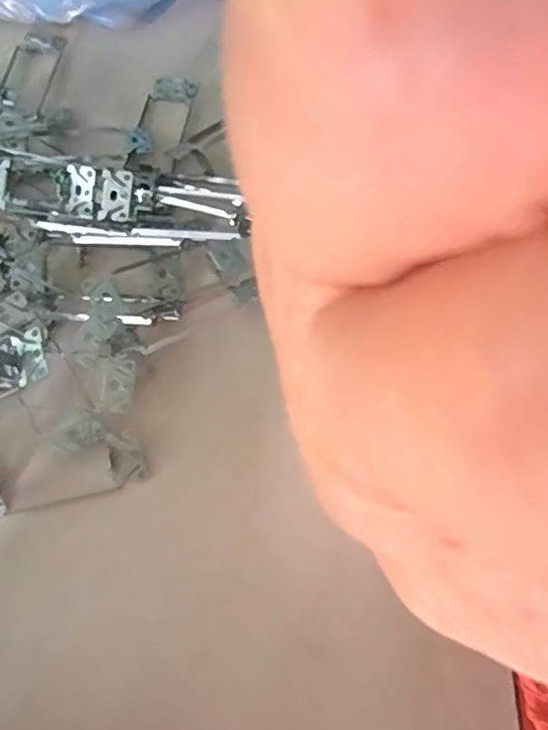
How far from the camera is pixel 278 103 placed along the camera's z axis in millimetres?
435

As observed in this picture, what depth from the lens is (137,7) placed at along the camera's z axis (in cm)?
46.2

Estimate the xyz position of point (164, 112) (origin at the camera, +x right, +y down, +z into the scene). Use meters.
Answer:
(-0.084, -0.195, 0.457)

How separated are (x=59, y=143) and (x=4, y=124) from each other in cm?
4.3

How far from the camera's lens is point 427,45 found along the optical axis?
1.266ft

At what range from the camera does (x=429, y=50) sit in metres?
0.388

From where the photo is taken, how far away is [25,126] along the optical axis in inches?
17.11

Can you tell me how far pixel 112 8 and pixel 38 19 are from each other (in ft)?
0.195

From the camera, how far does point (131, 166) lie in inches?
16.86

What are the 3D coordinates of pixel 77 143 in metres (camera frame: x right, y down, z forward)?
(-0.146, -0.165, 0.440)

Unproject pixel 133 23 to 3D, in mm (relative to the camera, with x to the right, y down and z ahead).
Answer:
(-113, -276, 472)

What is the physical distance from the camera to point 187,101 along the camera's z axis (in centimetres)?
45.6

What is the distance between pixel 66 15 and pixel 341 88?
224 mm

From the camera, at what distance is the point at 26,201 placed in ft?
1.370

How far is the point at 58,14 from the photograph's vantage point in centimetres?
45.2
